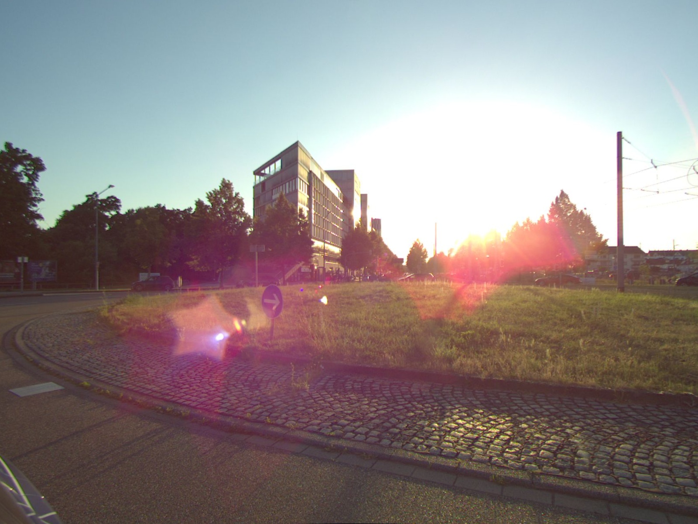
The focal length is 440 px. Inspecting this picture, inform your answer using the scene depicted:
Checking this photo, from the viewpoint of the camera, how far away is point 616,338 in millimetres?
7144

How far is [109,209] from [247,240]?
39.8 meters

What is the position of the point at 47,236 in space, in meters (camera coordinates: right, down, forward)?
(-41.25, -3.39, 60.40)

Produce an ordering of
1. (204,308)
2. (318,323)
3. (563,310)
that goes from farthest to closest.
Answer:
1. (204,308)
2. (563,310)
3. (318,323)

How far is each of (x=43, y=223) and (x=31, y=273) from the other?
53.6 ft

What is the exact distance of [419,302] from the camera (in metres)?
14.4

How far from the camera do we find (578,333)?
24.7ft

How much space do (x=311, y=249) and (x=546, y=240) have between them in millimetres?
38387

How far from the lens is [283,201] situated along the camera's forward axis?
6108 cm

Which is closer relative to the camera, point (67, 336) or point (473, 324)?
point (473, 324)

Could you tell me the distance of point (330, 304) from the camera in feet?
48.8

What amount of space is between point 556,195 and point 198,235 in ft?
186

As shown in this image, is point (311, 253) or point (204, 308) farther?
point (311, 253)

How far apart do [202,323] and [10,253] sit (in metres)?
51.3

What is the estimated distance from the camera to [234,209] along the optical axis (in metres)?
58.5

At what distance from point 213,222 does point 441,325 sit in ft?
156

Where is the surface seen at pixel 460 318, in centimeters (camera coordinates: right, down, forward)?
(238, 119, 928)

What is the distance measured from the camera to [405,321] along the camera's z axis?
9065 mm

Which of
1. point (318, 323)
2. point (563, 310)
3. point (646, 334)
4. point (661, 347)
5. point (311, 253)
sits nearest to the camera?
point (661, 347)

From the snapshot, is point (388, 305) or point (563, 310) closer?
point (563, 310)

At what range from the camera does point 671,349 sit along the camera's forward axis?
634 centimetres

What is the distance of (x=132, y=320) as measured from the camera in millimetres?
11465

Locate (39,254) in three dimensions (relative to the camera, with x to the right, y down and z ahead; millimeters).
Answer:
(-37435, -897, 53469)
